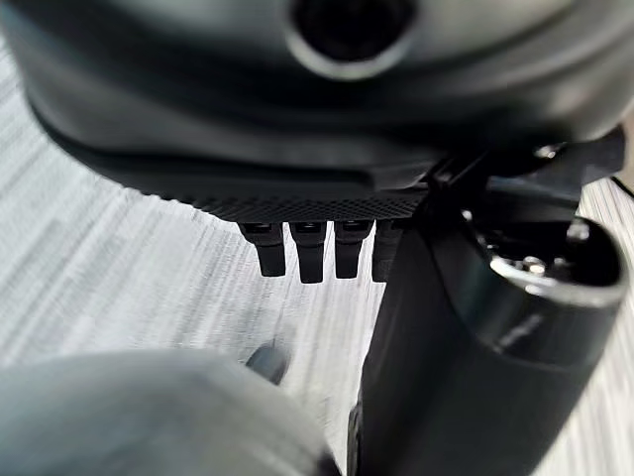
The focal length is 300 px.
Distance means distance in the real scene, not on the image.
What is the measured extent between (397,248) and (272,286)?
55.6 cm

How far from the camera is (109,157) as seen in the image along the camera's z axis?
0.06m

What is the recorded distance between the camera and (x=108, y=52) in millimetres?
46

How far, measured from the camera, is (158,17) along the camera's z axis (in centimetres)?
4.5

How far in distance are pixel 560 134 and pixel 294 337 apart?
56.0 cm

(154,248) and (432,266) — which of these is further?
(154,248)

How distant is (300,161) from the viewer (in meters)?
0.06

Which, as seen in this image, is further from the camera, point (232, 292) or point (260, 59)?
point (232, 292)

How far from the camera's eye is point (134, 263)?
572 millimetres

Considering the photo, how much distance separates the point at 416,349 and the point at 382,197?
3.5cm

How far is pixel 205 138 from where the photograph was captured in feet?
0.19

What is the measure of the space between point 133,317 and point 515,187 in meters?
0.61

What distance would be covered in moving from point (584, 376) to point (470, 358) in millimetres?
23

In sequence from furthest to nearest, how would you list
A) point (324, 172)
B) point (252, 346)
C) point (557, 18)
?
point (252, 346) > point (324, 172) > point (557, 18)

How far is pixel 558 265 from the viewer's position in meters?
0.06

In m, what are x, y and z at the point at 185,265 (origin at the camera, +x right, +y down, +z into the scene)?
(-0.287, 0.031, 0.593)

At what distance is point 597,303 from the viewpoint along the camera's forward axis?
0.05m

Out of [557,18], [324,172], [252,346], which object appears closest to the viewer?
[557,18]

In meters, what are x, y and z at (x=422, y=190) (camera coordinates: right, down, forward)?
(0.021, -0.014, 0.071)

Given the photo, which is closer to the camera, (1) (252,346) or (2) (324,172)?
(2) (324,172)

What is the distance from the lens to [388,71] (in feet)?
0.16

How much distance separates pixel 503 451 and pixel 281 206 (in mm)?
74

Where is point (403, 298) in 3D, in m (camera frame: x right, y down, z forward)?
(0.017, 0.012, 0.070)
